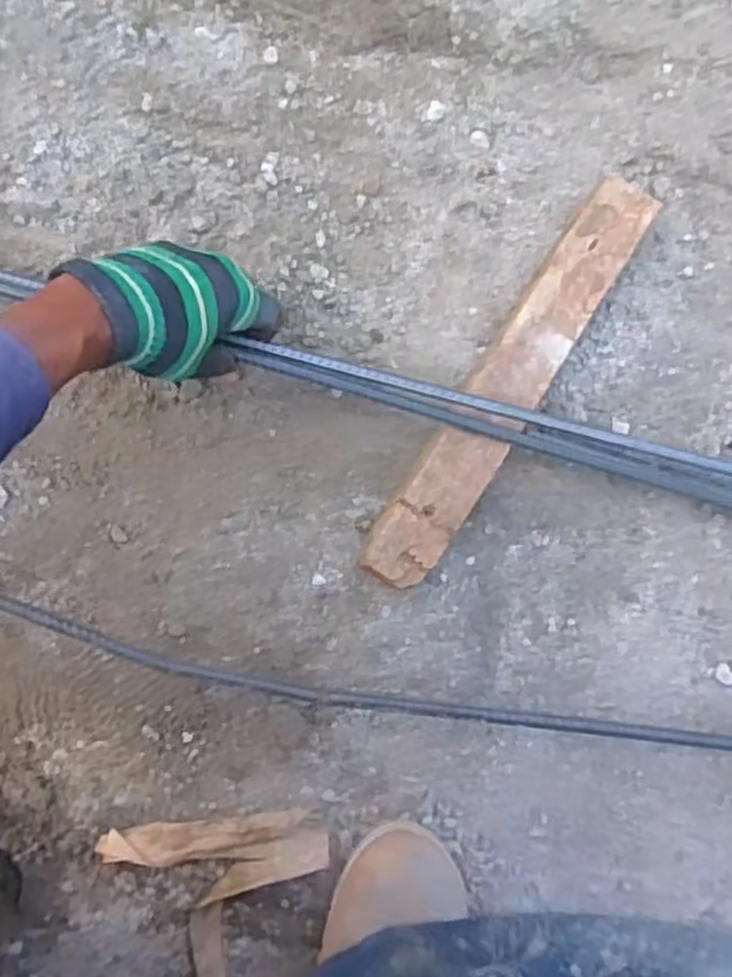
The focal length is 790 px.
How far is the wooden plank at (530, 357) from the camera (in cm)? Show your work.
Edge pixels: (637, 187), (383, 579)
True size ≈ 36.3 cm
Size in the image = √((637 − 383)² + (579 − 187)²) = 467 px
Distance = focal length × true size ÷ size in the image = 790 × 36.3 ÷ 467 = 61.4 cm
